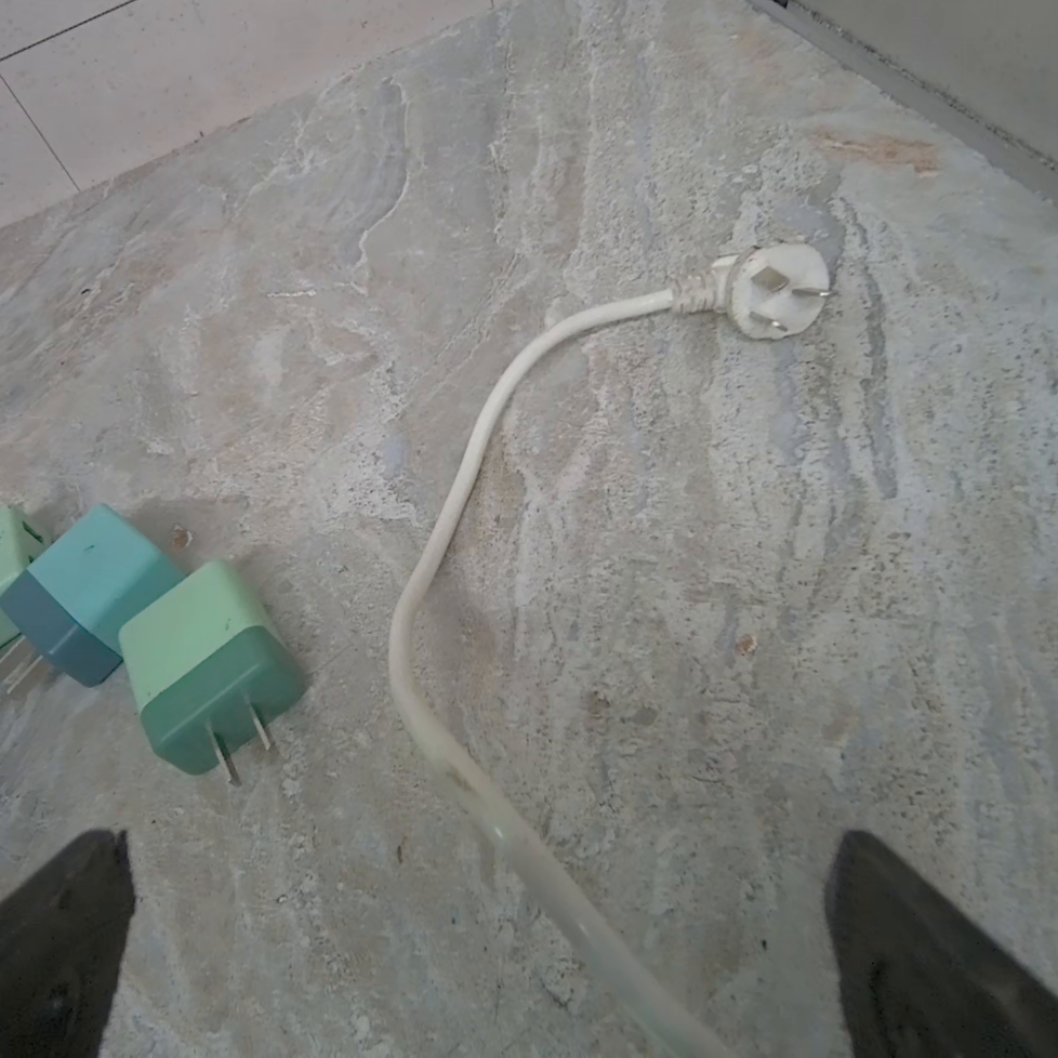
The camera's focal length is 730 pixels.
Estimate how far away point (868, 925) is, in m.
0.082
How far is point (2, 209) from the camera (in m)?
0.504
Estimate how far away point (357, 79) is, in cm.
46.5
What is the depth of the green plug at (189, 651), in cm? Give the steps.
Physical span ≈ 5.0 cm
Edges: (154, 602), (252, 738)
Span in pixels = sqrt((252 - 154)^2 + (738 - 602)^2) = 168 px
Distance from the camera = focal length * physical span / span in pixels = 730 * 5.0 / 168 = 21.7 cm
